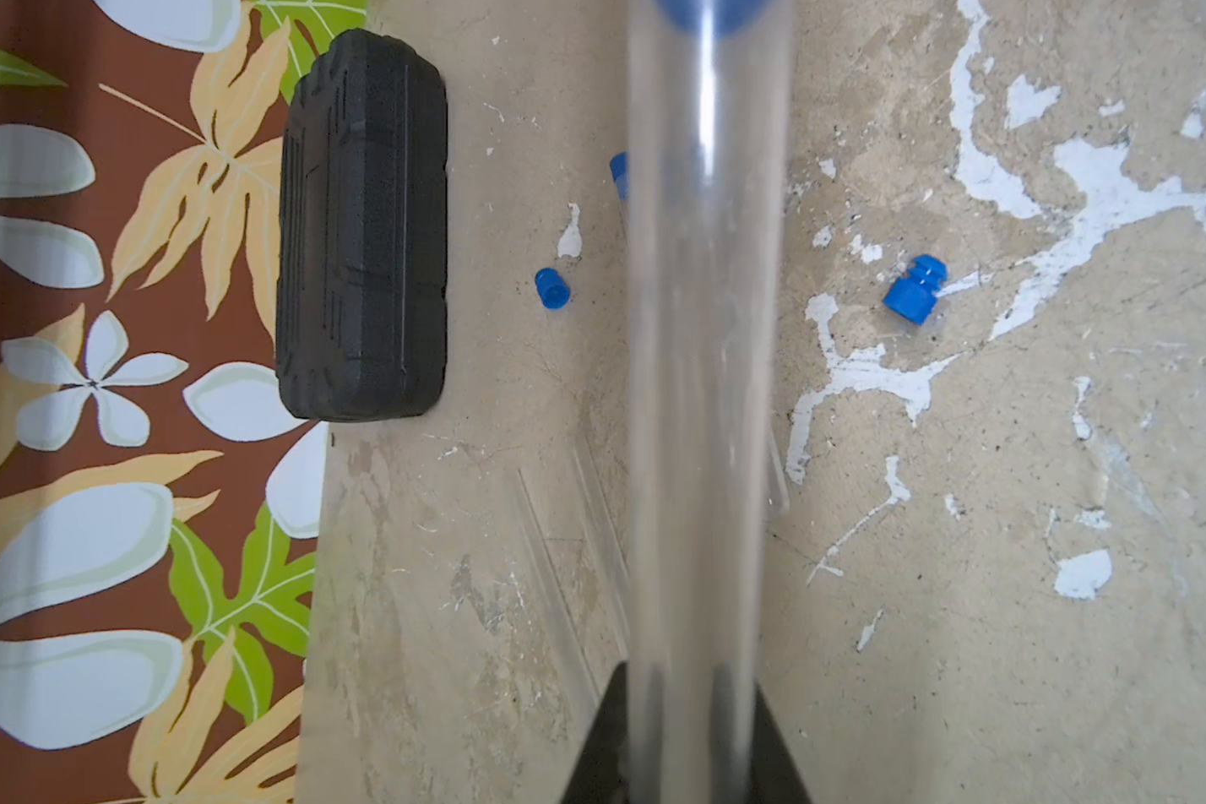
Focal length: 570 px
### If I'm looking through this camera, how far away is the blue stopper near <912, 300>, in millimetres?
Maybe 194 millimetres.

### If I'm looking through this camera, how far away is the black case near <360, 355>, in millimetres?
Maybe 354 millimetres.

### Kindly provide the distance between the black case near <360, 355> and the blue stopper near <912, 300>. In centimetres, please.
Approximately 32.1 centimetres.

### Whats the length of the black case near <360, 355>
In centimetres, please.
I'd say 24.2 centimetres.

